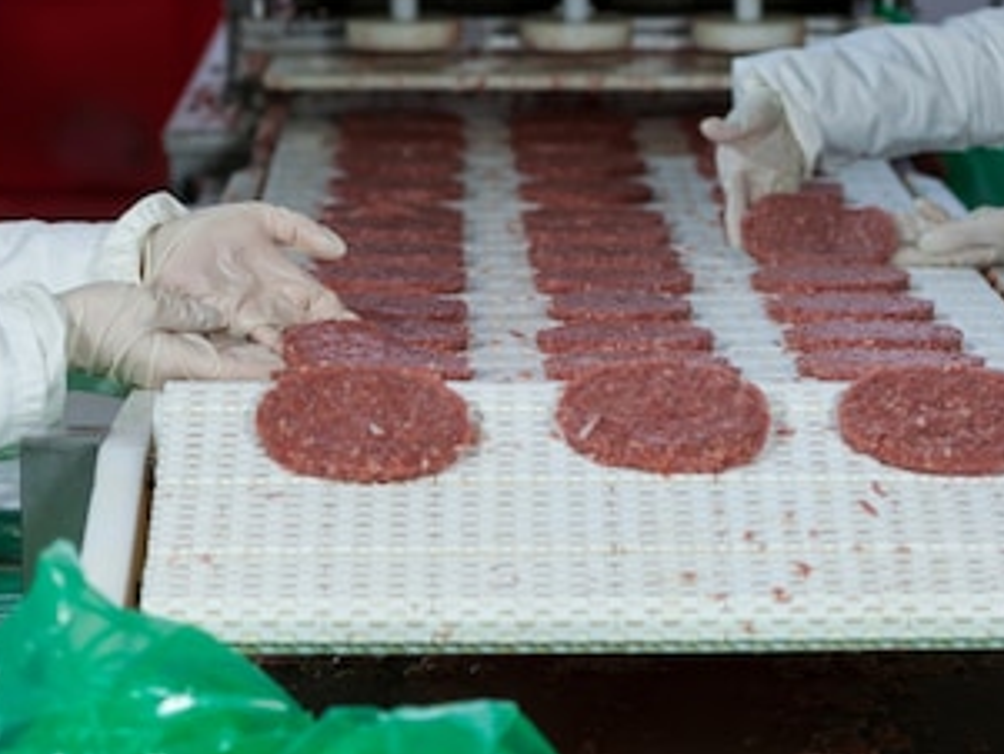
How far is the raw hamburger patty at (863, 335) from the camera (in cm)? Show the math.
Endpoints: (783, 334), (962, 335)
Actual span ≈ 19.1 cm
Apparent span = √((962 - 783)² + (335 - 334)²) = 179 px
Focal length ≈ 2550 px
Depth = focal length × actual span / apparent span = 2550 × 19.1 / 179 = 272.1 cm
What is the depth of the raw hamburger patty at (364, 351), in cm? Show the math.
Endpoints: (282, 345), (467, 356)
Actual span ≈ 18.8 cm
Apparent span = √((467 - 282)² + (356 - 345)²) = 185 px
Depth = focal length × actual span / apparent span = 2550 × 18.8 / 185 = 259.1 cm
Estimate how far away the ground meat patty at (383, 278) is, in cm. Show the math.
Endpoints: (320, 275), (466, 271)
Actual span ≈ 17.2 cm
Apparent span = √((466 - 320)² + (275 - 271)²) = 146 px
Depth = focal length × actual span / apparent span = 2550 × 17.2 / 146 = 300.4 cm
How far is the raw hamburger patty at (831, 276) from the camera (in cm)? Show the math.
Endpoints: (750, 277), (910, 277)
Actual span ≈ 18.9 cm
Apparent span = 910 - 750 = 160 px
Depth = focal length × actual span / apparent span = 2550 × 18.9 / 160 = 301.2 cm
